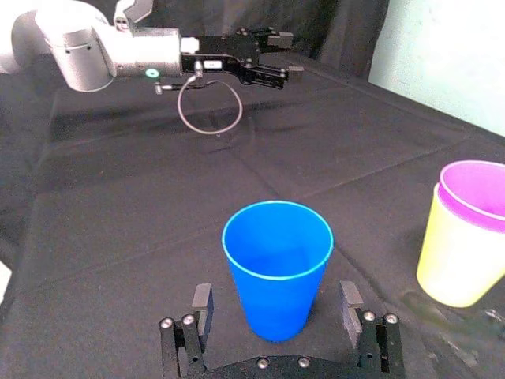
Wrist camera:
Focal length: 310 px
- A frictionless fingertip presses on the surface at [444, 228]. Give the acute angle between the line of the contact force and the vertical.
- about 83 deg
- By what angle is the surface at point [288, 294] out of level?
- about 83 deg
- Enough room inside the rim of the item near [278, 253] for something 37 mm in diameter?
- yes
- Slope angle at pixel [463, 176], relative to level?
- about 83 deg
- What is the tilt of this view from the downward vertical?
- about 53 deg
